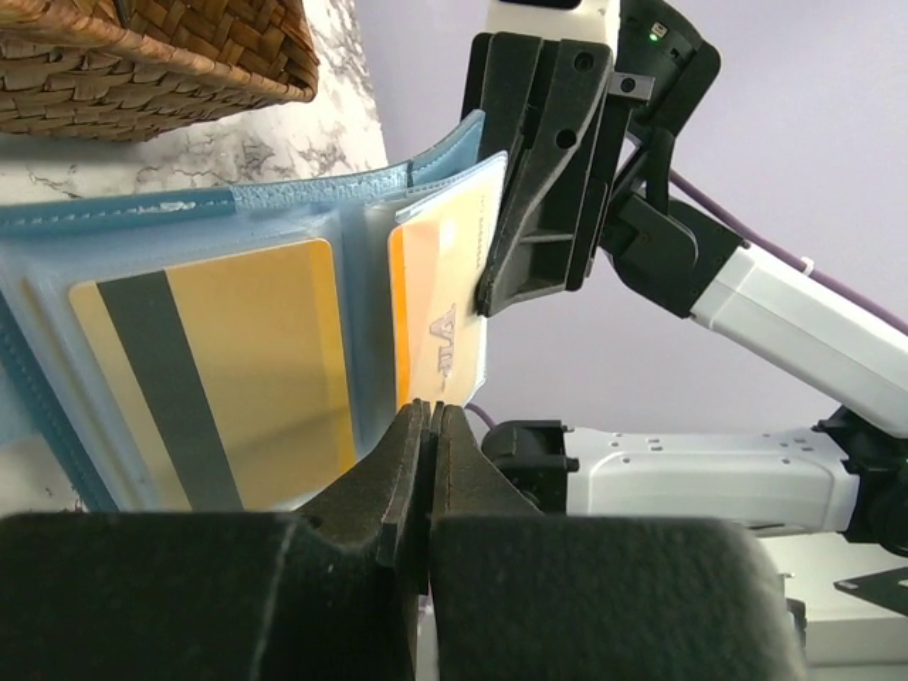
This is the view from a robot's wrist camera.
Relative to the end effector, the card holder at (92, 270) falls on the left.
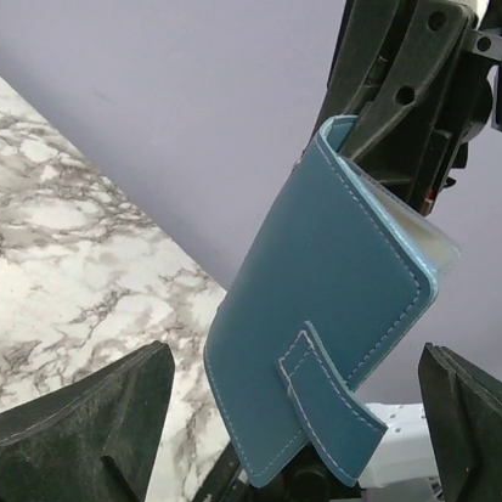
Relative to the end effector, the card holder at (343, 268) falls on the right.
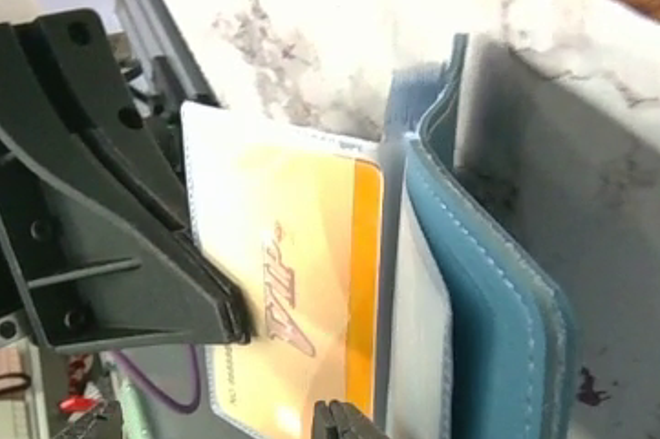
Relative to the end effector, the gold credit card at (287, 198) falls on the right.
